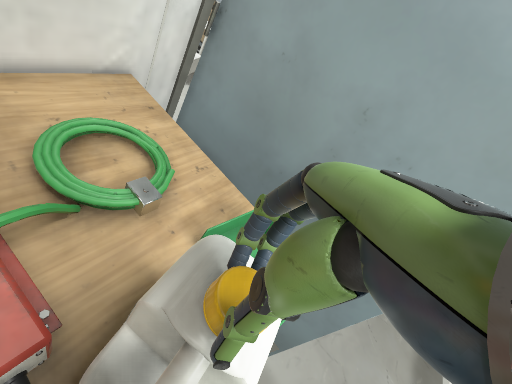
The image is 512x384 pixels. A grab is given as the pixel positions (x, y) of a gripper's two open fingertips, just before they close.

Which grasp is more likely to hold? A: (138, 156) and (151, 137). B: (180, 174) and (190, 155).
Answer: A

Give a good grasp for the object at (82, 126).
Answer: [[148, 172], [176, 178]]

